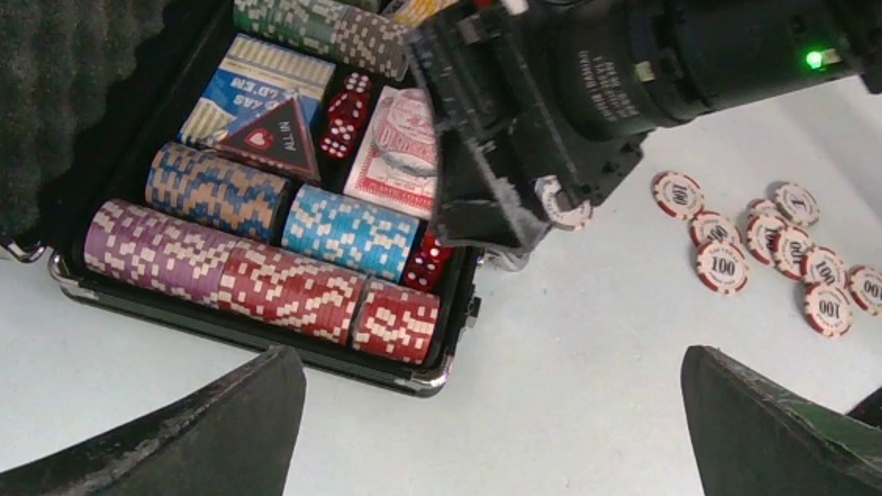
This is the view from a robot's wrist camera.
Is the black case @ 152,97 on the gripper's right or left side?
left
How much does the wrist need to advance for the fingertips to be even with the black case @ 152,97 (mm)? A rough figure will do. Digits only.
238
